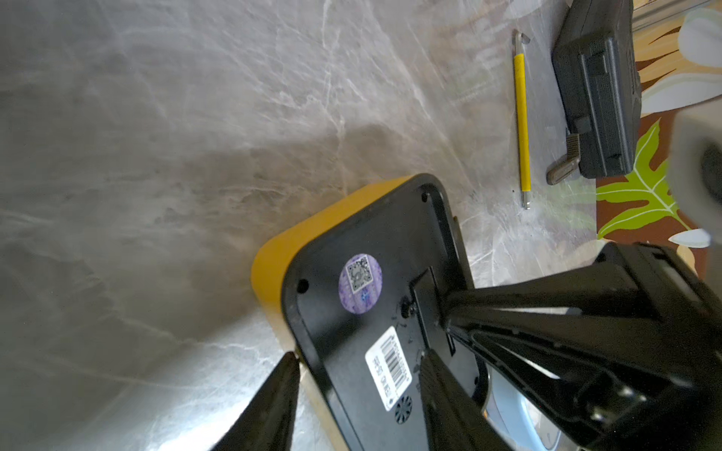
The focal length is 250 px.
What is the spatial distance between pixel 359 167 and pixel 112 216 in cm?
11.1

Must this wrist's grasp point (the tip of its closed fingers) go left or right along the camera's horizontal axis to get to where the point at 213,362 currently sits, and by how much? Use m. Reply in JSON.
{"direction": "left", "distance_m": 0.061}

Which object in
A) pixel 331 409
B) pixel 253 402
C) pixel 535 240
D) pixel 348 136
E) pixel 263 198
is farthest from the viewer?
pixel 535 240

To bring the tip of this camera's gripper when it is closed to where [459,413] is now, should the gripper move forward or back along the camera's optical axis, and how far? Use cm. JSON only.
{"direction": "back", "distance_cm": 3.0}

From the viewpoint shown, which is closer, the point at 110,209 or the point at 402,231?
the point at 110,209

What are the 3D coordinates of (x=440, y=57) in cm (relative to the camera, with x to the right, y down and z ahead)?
(6.4, -12.3, 20.0)

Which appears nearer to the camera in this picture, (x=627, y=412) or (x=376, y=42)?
(x=627, y=412)

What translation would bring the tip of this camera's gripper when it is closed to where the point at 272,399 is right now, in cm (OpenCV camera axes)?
(-2.4, -0.5, -2.5)

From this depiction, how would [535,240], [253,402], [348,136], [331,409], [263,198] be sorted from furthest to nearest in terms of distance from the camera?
[535,240]
[348,136]
[263,198]
[331,409]
[253,402]

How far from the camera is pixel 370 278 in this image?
0.11 m

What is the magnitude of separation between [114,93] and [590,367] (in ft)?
0.68

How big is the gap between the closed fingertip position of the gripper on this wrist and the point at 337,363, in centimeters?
0.9

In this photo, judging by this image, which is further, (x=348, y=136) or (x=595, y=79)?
(x=595, y=79)

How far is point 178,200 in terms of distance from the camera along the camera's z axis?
9.8 centimetres

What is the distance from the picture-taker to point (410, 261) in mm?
124

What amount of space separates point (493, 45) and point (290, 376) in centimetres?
31.5

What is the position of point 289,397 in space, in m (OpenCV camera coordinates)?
(-0.023, 0.053, 0.082)

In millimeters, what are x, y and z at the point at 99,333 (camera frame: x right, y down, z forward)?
(-87, 35, 85)

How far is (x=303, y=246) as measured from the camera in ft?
0.29

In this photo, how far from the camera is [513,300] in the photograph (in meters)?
0.13

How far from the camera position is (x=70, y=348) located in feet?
0.26

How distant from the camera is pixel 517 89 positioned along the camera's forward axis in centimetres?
28.2

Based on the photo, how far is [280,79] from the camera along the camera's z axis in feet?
0.40

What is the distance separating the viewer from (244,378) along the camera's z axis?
11.2 cm

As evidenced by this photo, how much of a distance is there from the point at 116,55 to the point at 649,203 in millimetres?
802

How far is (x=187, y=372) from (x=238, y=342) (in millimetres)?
19

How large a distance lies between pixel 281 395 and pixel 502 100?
1.015 ft
